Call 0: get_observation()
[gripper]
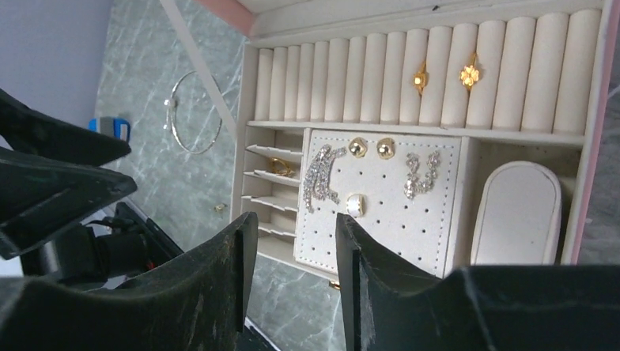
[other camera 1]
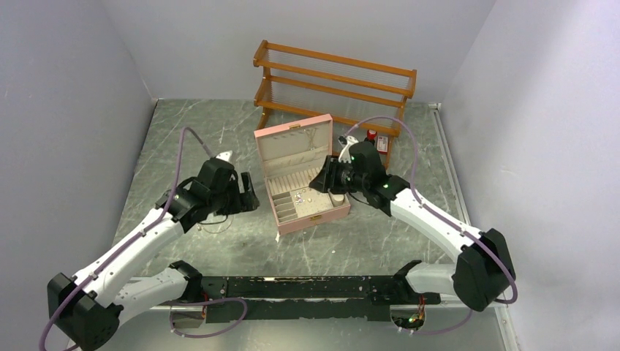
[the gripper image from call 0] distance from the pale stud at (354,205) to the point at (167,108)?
14.8 inches.
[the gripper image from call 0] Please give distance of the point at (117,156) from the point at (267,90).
6.0 inches.
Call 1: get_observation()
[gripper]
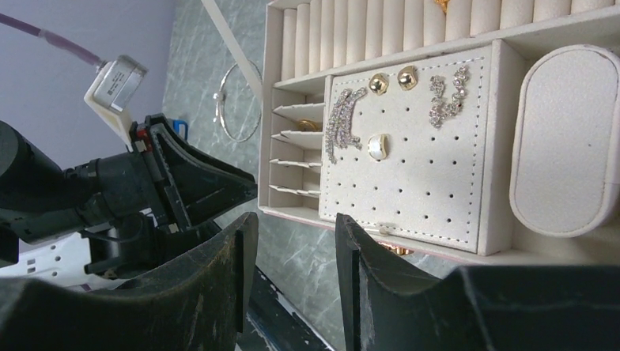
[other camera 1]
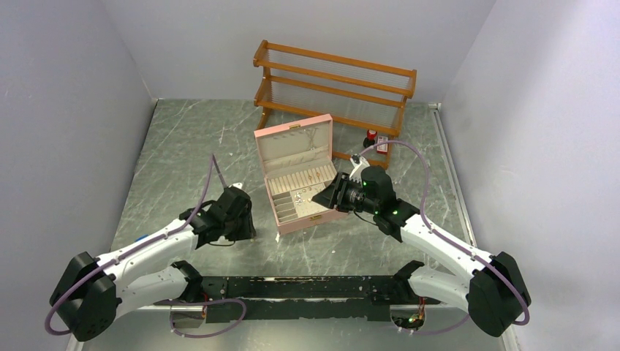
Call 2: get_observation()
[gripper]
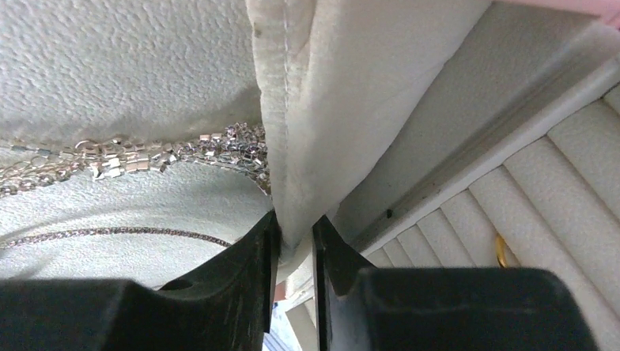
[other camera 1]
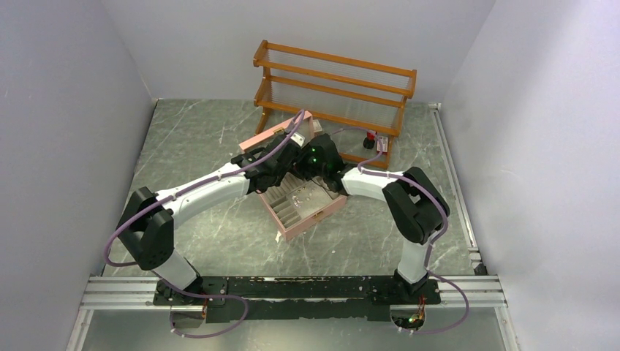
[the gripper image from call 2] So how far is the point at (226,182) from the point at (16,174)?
2.5 inches.
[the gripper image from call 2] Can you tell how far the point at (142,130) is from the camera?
4.2 inches.
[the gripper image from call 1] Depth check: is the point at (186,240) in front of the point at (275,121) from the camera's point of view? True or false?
False.
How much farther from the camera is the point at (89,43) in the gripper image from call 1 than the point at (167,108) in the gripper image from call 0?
4.3 inches.
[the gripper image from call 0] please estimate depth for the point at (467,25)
7.4 inches.
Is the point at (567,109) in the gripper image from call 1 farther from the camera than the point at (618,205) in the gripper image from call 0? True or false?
False.
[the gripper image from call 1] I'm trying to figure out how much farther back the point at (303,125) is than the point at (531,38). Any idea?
5.2 inches.
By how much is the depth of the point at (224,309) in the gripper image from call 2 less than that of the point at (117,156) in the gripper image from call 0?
9.5 inches.
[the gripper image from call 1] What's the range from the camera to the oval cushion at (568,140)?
5.0 inches.
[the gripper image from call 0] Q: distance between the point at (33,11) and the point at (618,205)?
29.7 inches.
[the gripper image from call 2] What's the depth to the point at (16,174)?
4.1 inches.
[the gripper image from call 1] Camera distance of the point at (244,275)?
4.8 inches.
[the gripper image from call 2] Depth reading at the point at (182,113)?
4.1 inches.
